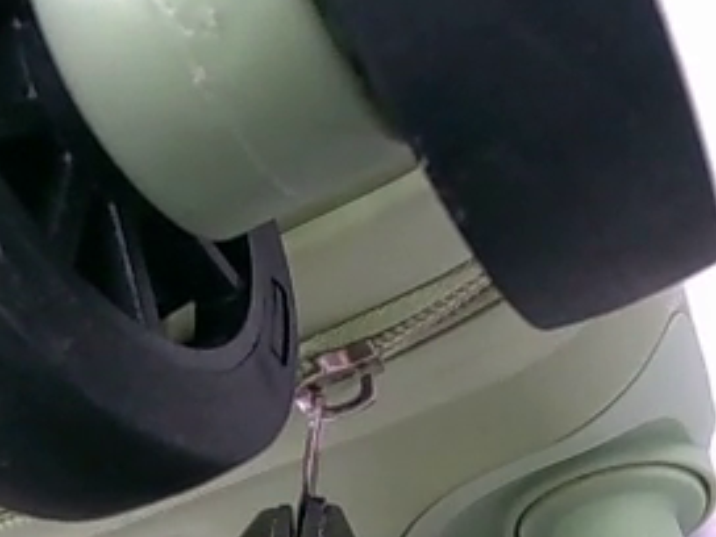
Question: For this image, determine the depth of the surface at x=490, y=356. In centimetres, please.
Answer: 16.8 centimetres

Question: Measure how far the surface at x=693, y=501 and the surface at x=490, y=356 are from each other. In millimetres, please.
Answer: 79 millimetres

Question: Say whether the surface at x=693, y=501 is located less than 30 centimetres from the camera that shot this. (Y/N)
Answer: Y

